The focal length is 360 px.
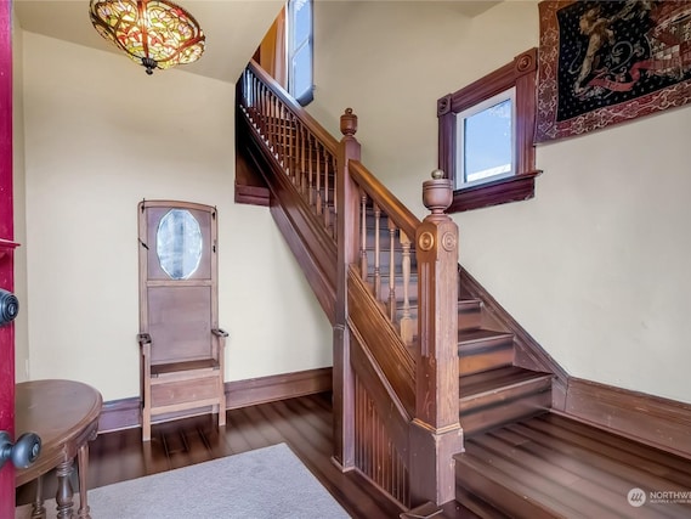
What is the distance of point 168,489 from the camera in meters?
1.97

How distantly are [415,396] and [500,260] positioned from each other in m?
1.26

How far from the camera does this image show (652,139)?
5.99 feet

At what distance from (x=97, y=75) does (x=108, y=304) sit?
68.6 inches

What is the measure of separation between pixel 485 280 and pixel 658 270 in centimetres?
96

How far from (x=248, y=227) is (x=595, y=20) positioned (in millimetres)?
2747

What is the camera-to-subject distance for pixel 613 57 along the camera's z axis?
1.94 meters

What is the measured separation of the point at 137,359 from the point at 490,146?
312cm

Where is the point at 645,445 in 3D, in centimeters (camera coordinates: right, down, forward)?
(143, 89, 181)

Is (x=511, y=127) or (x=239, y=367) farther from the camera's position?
(x=239, y=367)

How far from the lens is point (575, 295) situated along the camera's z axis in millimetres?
2119

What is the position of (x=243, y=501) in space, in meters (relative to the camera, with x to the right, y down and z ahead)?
(-0.54, 1.26, 1.88)

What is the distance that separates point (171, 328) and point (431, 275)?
2.28 metres

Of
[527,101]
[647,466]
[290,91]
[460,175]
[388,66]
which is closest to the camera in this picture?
[647,466]

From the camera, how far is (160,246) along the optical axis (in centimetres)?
290

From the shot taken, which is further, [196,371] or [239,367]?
[239,367]

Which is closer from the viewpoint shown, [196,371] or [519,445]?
[519,445]

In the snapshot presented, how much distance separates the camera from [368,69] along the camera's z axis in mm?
3663

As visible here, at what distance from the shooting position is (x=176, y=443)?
251 cm

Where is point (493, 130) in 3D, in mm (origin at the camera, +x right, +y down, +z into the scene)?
(1047, -915, 2636)

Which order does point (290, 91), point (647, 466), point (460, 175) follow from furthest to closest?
point (290, 91), point (460, 175), point (647, 466)

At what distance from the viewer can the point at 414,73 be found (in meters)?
3.15

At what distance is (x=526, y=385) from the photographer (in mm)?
2063
